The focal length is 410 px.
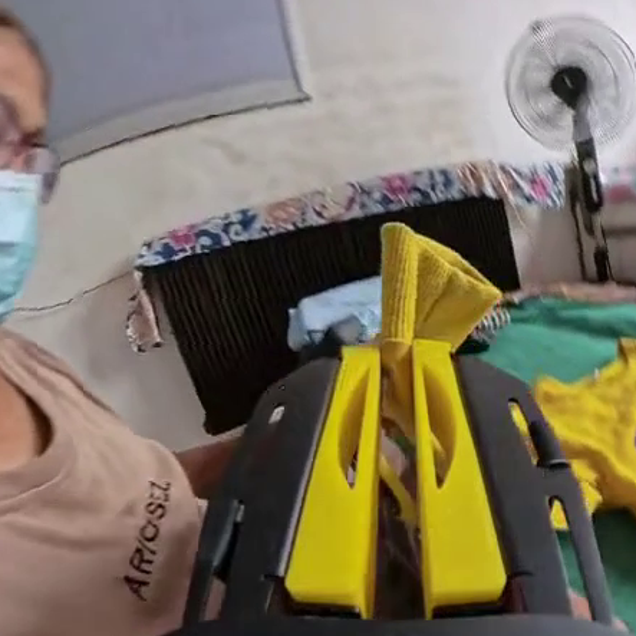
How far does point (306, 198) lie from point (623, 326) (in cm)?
153.6

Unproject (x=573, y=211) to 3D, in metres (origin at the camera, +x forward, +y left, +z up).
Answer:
(2.146, -1.547, 0.702)

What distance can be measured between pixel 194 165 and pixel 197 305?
2.371ft

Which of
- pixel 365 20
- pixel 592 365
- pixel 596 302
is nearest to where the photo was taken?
pixel 592 365

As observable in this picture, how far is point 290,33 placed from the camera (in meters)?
1.980

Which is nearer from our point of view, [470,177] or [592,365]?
[592,365]

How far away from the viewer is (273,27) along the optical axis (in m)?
1.965

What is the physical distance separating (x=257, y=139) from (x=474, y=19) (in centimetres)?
155.1

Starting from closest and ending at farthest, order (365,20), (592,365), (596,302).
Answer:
(592,365), (596,302), (365,20)

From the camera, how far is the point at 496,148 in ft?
7.074

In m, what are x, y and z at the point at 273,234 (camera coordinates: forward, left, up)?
(2.014, 0.227, 0.409)

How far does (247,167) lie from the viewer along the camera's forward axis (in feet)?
6.817

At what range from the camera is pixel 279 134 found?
81.23 inches

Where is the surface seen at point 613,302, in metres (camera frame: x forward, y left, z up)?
(1.394, -1.219, 0.091)

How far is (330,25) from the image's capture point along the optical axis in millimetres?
1989

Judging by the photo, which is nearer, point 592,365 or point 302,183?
point 592,365

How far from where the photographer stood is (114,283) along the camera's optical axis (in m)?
2.159

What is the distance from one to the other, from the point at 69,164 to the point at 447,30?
7.444ft

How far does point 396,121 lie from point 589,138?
3.358 ft

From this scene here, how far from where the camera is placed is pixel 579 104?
1.482 m

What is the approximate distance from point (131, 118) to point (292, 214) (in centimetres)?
105.5

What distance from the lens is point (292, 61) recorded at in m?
2.005
